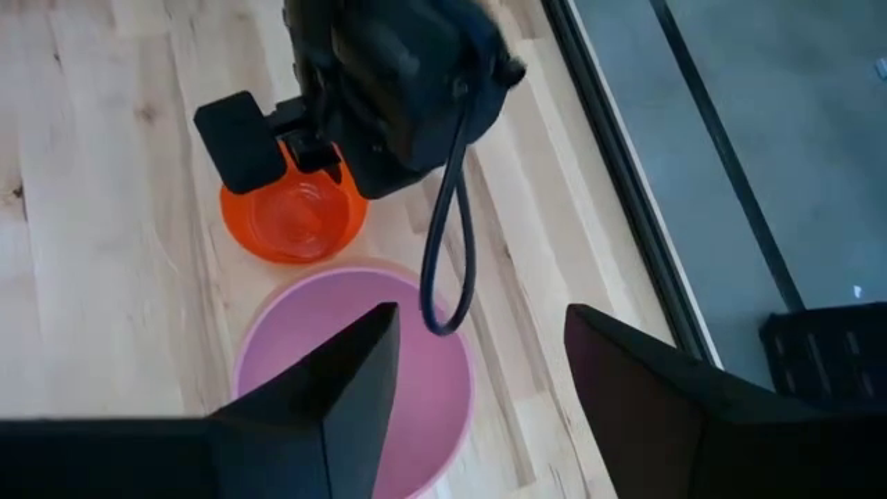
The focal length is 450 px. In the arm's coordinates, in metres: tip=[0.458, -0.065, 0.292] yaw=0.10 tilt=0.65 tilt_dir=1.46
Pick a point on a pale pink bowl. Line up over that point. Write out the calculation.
Pale pink bowl: pixel (322, 304)
Where the gripper would land: (398, 364)
Gap right in the picture ~ -0.062 m
Gap up in the picture ~ 0.039 m
Picture right, in the arm's axes = (cos(yaw), sin(yaw)) = (cos(0.10), sin(0.10)) = (0.995, 0.100)
Picture up, in the arm's axes = (-sin(yaw), cos(yaw)) = (-0.100, 0.995)
Move = gap right * picture right + gap up * picture up = -0.062 * (0.995, 0.100) + 0.039 * (-0.100, 0.995) = (-0.066, 0.033) m
Target = tip + move = (0.458, -0.065) + (-0.066, 0.033) = (0.392, -0.032) m
Length of the move = sqrt((-0.066)**2 + 0.033**2) = 0.074 m
Lined up to begin with (within 0.02 m)? 0.074 >= 0.02, so no
